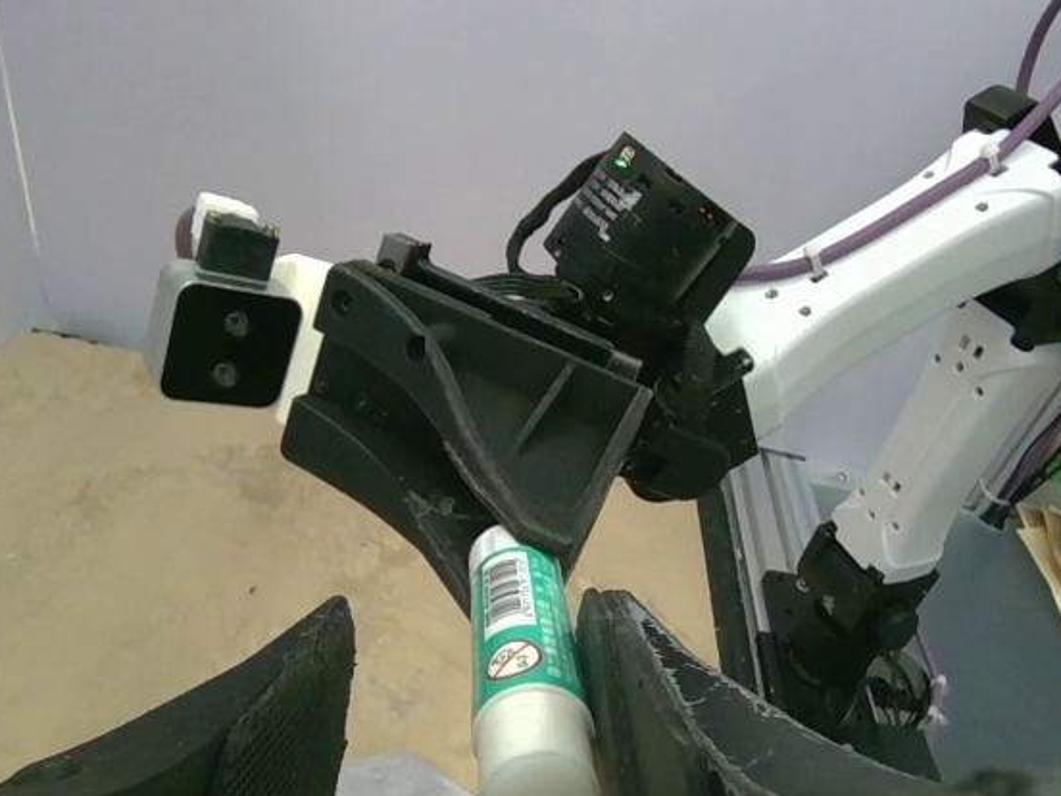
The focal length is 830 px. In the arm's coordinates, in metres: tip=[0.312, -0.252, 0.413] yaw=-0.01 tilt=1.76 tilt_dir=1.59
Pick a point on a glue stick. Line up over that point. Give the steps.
Glue stick: pixel (525, 673)
Spot straight below the gripper: (480, 610)
Offset right in the image ≈ 0.006 m
Offset up in the image ≈ -0.020 m
Image right, in the arm's axes = (cos(yaw), sin(yaw)) = (cos(-0.01), sin(-0.01)) = (1.000, -0.010)
Image up, in the arm's axes = (-sin(yaw), cos(yaw)) = (0.010, 1.000)
Move = offset right × image right + offset up × image up = 0.006 × (1.000, -0.010) + (-0.020) × (0.010, 1.000) = (0.006, -0.020) m
Goal = tip + move = (0.312, -0.252) + (0.006, -0.020) = (0.318, -0.272) m
Length of the move = √(0.006² + (-0.020)²) = 0.021 m
Already lined up (within 0.02 m)? 0.021 ≥ 0.02, so no
